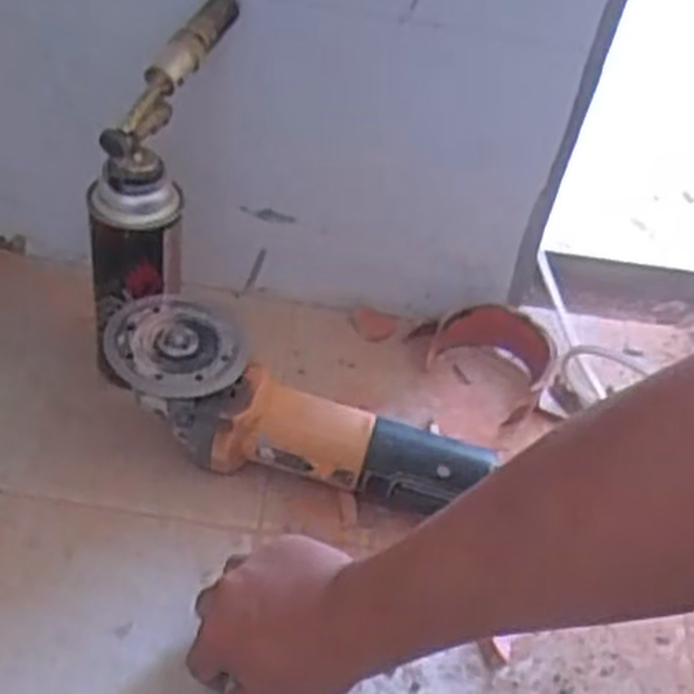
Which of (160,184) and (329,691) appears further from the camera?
(160,184)

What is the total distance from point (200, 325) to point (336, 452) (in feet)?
0.436

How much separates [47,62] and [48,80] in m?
0.013

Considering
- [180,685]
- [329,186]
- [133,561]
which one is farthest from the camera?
[329,186]

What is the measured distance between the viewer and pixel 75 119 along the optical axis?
80.6cm

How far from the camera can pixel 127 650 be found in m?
0.587

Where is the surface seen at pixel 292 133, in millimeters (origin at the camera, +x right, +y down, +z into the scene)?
(-45, -172, 790)

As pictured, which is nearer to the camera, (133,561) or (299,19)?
(133,561)

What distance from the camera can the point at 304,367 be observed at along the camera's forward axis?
2.675 ft

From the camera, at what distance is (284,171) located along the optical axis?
2.660 feet

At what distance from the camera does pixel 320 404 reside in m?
0.695

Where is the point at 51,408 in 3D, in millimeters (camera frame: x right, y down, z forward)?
(-234, 49, 744)

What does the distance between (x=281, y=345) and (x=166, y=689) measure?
1.128ft

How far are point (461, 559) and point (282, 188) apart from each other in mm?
469

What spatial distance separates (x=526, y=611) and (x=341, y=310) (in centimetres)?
49.4

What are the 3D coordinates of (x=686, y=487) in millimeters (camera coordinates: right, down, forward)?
(123, 51, 353)

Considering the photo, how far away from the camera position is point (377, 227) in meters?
0.837

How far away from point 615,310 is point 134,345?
49.3cm

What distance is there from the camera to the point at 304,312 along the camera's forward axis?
2.875 ft

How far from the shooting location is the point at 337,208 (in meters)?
0.828

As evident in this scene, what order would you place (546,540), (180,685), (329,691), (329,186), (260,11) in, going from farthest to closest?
(329,186) > (260,11) > (180,685) > (329,691) > (546,540)

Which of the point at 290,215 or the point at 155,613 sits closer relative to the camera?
the point at 155,613

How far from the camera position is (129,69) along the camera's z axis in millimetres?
775
